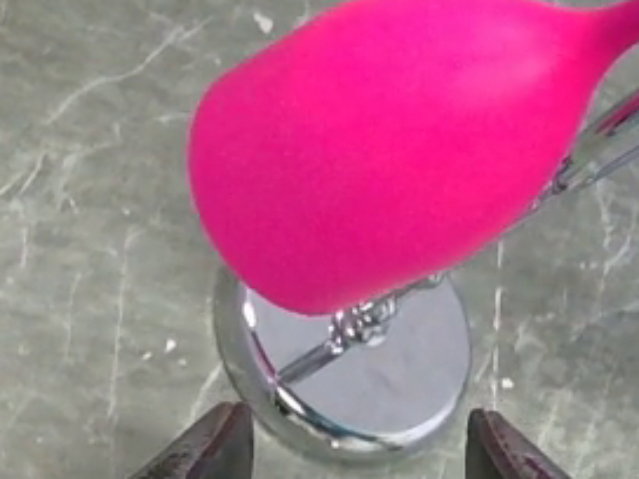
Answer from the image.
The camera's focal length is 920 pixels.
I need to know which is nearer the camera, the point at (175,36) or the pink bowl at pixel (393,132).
the pink bowl at pixel (393,132)
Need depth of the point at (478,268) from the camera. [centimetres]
56.0cm
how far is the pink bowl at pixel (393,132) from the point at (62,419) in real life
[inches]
9.5in
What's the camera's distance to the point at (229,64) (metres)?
0.537m
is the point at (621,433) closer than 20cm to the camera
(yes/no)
no
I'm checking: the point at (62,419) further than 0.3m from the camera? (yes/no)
yes
